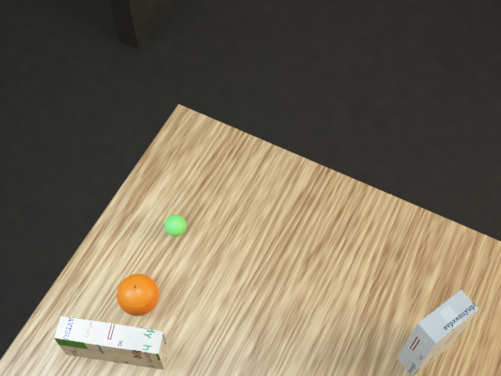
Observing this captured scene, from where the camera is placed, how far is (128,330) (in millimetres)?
1142

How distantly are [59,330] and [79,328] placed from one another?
3.1cm

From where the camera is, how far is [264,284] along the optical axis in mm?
1275

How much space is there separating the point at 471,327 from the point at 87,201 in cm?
146.0

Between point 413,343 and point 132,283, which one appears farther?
point 132,283

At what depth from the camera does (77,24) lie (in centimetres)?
274.3

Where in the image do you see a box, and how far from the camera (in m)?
(437, 332), 1.051 m

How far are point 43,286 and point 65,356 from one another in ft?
3.466

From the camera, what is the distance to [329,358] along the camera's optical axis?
120.9 centimetres

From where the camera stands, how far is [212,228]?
1330 mm

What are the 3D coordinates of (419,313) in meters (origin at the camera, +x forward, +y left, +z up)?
(1.248, -0.290, -0.216)

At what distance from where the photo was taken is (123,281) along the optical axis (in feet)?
3.997

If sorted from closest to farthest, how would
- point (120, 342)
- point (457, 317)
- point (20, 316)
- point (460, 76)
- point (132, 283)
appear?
point (457, 317), point (120, 342), point (132, 283), point (20, 316), point (460, 76)

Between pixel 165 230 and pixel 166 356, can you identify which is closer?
pixel 166 356

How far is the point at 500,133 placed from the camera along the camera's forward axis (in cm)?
249.5

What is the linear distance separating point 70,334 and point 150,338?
12.6cm

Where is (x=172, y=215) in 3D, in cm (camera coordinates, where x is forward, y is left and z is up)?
(130.3, 14.0, -5.0)

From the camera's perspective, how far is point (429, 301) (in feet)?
4.129
